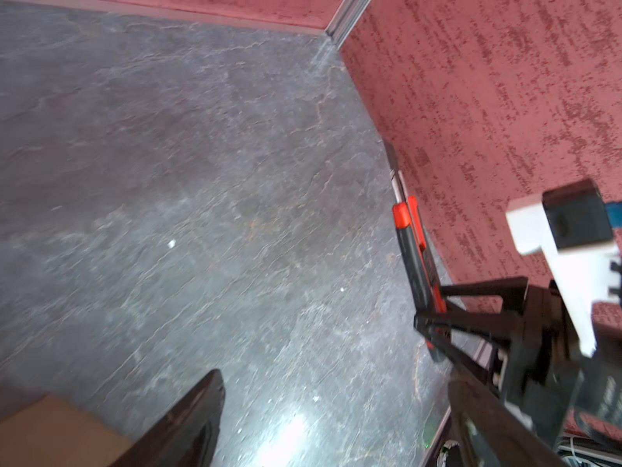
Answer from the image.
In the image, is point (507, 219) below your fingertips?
No
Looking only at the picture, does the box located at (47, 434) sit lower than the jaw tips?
Yes
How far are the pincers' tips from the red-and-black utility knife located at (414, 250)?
Roughly 14.1 centimeters
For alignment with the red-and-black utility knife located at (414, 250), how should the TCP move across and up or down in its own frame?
6.6 centimeters to the right, 2.1 centimeters down
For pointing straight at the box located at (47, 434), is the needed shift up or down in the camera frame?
Down
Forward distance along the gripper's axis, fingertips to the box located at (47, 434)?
Roughly 5.2 centimeters
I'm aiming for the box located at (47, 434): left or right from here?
Left
